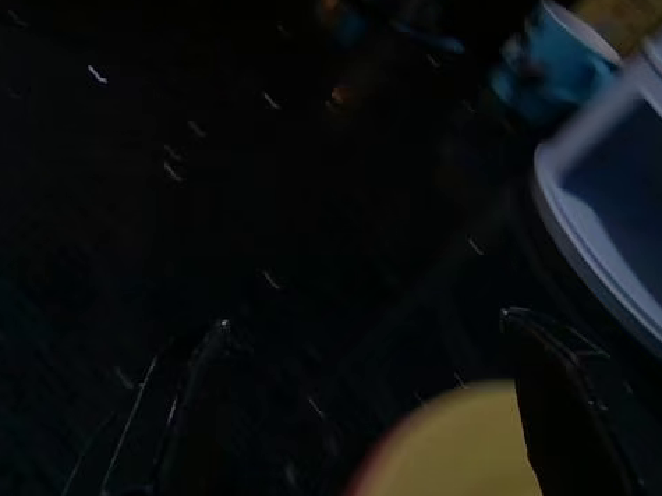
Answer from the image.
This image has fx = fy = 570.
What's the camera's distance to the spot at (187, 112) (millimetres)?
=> The depth is 273mm.
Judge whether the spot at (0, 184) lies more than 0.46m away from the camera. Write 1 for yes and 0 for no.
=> 0
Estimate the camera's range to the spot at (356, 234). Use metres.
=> That's 0.274m.
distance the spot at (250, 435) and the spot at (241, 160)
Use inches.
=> 5.5in or so.
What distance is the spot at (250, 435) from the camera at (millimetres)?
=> It's roughly 169mm from the lens.
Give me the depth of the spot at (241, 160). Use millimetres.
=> 267mm or so.
